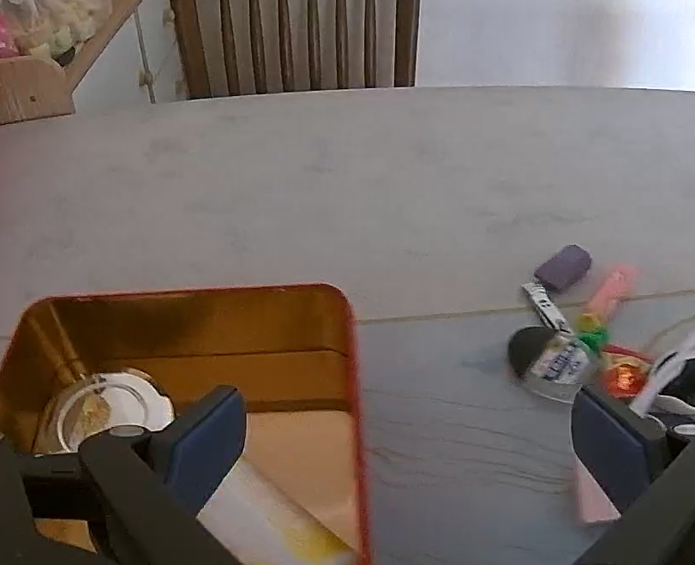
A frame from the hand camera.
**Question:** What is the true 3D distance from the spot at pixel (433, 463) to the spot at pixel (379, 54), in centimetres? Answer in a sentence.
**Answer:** The vector from the spot at pixel (433, 463) to the spot at pixel (379, 54) has a length of 97.7 centimetres.

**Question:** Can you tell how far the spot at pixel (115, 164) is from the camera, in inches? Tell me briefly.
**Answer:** The depth of the spot at pixel (115, 164) is 21.5 inches.

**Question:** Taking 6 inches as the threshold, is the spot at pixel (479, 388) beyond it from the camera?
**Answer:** Yes

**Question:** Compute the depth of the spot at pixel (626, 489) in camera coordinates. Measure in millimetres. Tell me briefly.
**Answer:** The depth of the spot at pixel (626, 489) is 107 millimetres.

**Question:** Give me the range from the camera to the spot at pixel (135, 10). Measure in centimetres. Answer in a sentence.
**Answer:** In this image, the depth of the spot at pixel (135, 10) is roughly 84.6 centimetres.

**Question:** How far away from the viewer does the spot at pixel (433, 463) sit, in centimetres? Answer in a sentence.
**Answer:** Seen from the camera, the spot at pixel (433, 463) lies at a depth of 31.8 centimetres.

